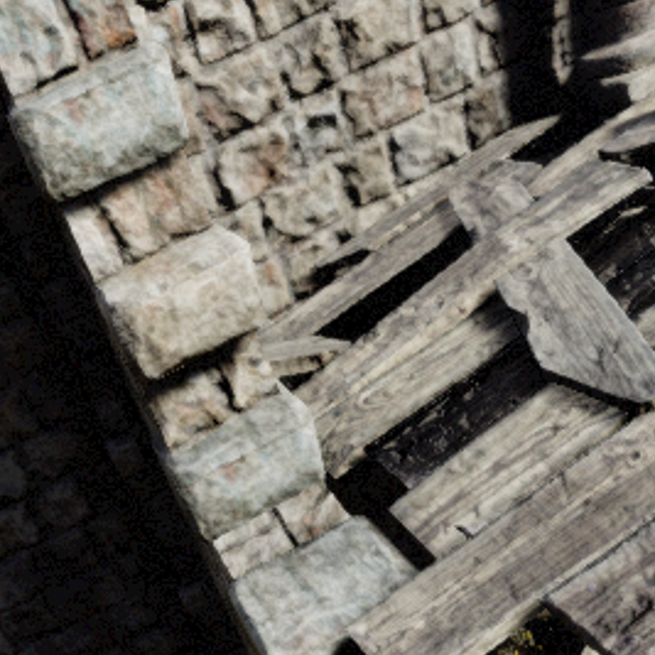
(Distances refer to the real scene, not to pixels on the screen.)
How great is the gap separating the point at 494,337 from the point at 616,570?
6.17ft

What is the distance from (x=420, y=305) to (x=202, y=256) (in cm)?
179

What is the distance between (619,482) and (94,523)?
4.42 metres

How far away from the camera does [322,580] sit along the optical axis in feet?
12.5

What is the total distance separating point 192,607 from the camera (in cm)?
673

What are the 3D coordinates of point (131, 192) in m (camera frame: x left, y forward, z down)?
(1.09, 4.39, -0.70)

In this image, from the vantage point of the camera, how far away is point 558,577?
3338 millimetres

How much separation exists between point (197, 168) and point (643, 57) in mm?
3325

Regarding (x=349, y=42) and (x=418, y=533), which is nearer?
(x=418, y=533)

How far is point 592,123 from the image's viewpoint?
21.9 ft

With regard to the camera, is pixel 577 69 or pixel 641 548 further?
pixel 577 69

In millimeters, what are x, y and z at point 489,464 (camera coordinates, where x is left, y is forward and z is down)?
(-777, 4020, 713)

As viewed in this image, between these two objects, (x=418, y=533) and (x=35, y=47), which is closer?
(x=418, y=533)

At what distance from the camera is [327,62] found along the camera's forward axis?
20.8ft

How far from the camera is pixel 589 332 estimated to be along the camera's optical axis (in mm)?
4423

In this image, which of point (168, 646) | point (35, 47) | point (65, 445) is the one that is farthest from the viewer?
point (168, 646)

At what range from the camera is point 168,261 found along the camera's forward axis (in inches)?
168

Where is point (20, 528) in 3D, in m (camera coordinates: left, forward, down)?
(2.59, 6.13, 1.69)

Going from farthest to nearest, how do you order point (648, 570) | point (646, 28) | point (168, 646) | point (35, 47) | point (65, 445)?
1. point (168, 646)
2. point (646, 28)
3. point (65, 445)
4. point (35, 47)
5. point (648, 570)

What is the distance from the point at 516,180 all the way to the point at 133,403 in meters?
3.24

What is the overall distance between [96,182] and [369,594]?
252 cm

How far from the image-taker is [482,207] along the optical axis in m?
6.20

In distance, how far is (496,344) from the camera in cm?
484
